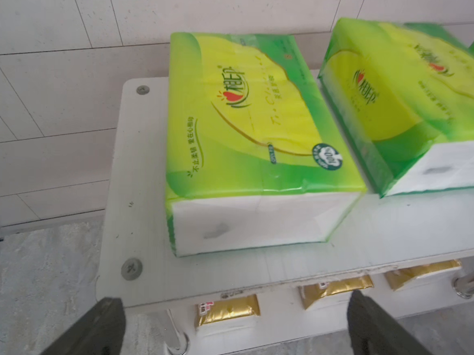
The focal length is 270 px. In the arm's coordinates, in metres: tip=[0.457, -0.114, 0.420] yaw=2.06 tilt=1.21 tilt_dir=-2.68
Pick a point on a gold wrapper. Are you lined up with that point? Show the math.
Gold wrapper: pixel (230, 309)
Where the gripper would land if lowered vertically: (230, 340)
Error right in the picture ≈ 0.008 m
Error up in the picture ≈ 0.062 m
Picture right, in the arm's axes = (cos(yaw), sin(yaw)) = (cos(2.06), sin(2.06)) = (-0.470, 0.883)
Picture up, in the arm's axes = (-sin(yaw), cos(yaw)) = (-0.883, -0.470)
Move = error right * picture right + error up * picture up = 0.008 * (-0.470, 0.883) + 0.062 * (-0.883, -0.470) = (-0.059, -0.022) m
Target = tip + move = (0.457, -0.114) + (-0.059, -0.022) = (0.398, -0.136) m
Length of the move = sqrt((-0.059)^2 + (-0.022)^2) = 0.063 m
Lined up (within 0.02 m)? 0.063 >= 0.02, so no
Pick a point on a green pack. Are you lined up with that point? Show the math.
Green pack: pixel (441, 126)
Where the gripper would land if lowered vertically: (230, 340)
Error right in the picture ≈ 0.114 m
Error up in the picture ≈ 0.085 m
Picture right, in the arm's axes = (cos(yaw), sin(yaw)) = (cos(2.06), sin(2.06)) = (-0.470, 0.883)
Picture up, in the arm's axes = (-sin(yaw), cos(yaw)) = (-0.883, -0.470)
Move = error right * picture right + error up * picture up = 0.114 * (-0.470, 0.883) + 0.085 * (-0.883, -0.470) = (-0.129, 0.061) m
Target = tip + move = (0.457, -0.114) + (-0.129, 0.061) = (0.328, -0.053) m
Length of the move = sqrt((-0.129)^2 + 0.061^2) = 0.143 m
Lined up (within 0.02 m)? 0.143 >= 0.02, so no
